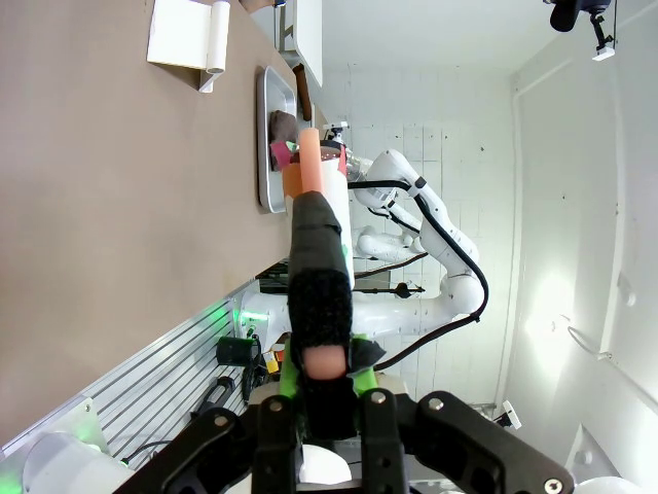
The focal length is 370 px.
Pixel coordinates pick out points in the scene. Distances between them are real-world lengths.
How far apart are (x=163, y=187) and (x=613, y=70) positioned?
2.647 m

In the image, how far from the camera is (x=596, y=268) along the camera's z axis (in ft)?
7.200

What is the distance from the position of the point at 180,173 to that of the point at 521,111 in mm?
3822

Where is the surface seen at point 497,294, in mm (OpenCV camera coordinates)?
(1793, 325, 3871)

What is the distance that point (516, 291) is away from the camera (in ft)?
12.242

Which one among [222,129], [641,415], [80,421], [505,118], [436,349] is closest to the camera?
[80,421]

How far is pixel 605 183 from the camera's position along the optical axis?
2031mm

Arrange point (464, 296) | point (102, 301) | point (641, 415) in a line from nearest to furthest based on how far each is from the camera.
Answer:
point (102, 301) → point (464, 296) → point (641, 415)

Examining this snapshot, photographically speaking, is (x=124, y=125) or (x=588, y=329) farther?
(x=588, y=329)

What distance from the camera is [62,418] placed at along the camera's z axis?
368mm

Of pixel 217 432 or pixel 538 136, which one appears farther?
pixel 538 136

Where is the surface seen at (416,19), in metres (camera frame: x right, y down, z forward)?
(0.655, -2.000, 2.511)

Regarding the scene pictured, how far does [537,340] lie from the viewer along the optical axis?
3171 mm

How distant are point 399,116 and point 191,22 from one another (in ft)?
12.031

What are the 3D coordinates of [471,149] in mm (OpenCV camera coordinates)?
(1440, -1234, 3652)

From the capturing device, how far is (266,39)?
82.2 cm

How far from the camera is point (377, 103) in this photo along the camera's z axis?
372.4cm

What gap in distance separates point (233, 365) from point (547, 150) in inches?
124.56

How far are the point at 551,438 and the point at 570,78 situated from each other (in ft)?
9.913

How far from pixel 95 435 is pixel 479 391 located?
449.9 cm

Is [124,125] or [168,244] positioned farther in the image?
[168,244]

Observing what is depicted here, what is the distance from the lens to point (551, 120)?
2693 millimetres

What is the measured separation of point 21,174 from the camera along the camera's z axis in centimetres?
21.6
